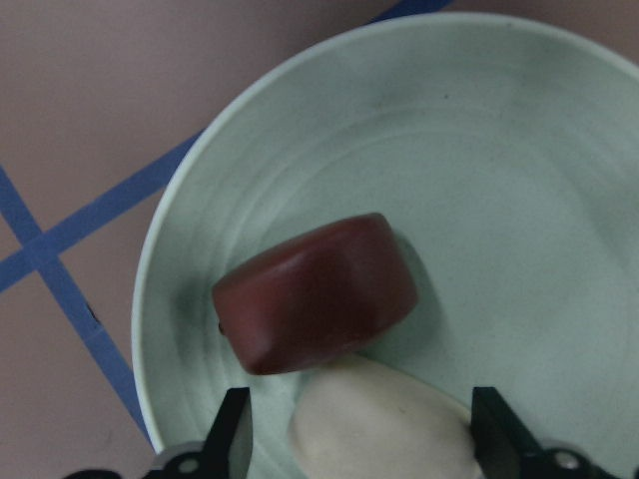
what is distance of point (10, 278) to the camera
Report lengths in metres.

Approximately 0.173 m

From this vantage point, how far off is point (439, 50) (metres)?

Approximately 0.142 m

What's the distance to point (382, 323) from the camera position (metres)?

Approximately 0.133 m

